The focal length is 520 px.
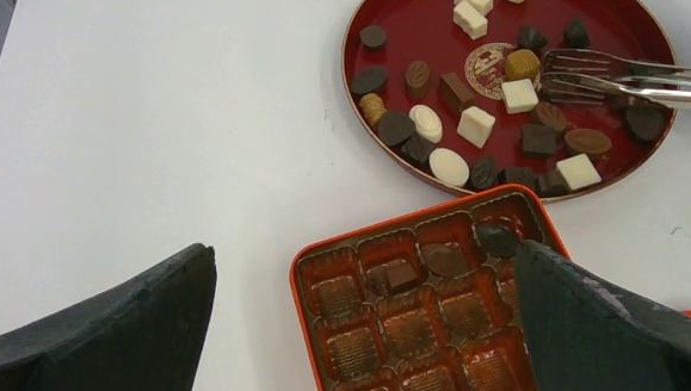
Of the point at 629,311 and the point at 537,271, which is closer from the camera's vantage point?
the point at 629,311

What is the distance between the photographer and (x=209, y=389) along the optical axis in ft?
1.22

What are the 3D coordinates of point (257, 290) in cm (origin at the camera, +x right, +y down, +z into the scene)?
(-6.8, 7.3, 40.3)

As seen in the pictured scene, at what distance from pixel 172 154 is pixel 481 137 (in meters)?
0.27

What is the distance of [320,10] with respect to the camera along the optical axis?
0.54 metres

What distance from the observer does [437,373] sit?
35.7 cm

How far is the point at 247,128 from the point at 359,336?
21.8cm

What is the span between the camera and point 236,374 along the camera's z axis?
1.231 ft

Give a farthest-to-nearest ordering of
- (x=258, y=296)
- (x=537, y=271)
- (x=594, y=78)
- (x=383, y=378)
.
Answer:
(x=594, y=78) → (x=258, y=296) → (x=383, y=378) → (x=537, y=271)

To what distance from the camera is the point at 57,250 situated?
43.2 centimetres

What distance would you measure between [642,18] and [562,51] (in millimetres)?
101

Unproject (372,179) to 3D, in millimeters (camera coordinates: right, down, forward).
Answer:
(24, -14, 440)

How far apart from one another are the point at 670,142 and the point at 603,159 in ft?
0.23

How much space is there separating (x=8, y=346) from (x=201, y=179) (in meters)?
0.38

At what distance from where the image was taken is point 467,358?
14.15 inches

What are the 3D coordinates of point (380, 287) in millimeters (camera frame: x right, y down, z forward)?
(26, 68, 379)

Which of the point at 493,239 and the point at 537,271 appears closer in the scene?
the point at 537,271

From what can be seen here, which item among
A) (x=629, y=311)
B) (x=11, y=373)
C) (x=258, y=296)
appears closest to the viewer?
(x=11, y=373)

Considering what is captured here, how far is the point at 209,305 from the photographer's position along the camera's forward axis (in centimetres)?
14.7

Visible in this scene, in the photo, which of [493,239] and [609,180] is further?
[609,180]

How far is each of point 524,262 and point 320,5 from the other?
0.47 meters

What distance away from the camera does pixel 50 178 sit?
1.529 ft

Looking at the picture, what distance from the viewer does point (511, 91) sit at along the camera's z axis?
44.6 centimetres
